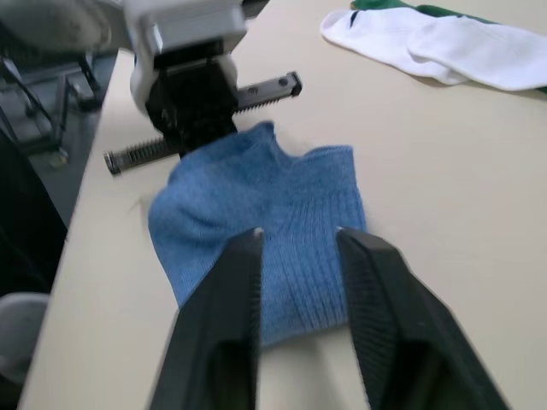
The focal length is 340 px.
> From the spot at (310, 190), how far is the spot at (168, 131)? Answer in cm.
9.7 cm.
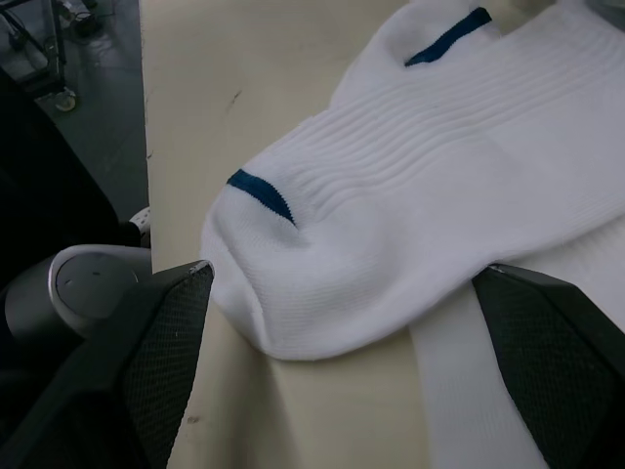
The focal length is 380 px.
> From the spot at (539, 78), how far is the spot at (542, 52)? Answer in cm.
1.5 cm.
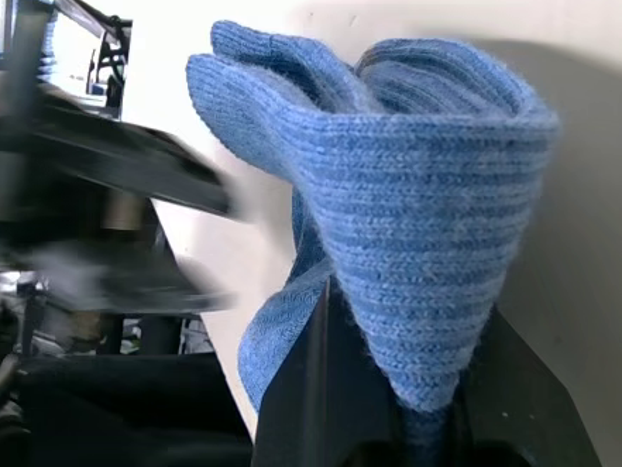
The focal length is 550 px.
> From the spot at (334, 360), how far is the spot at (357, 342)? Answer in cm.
0.4 cm.
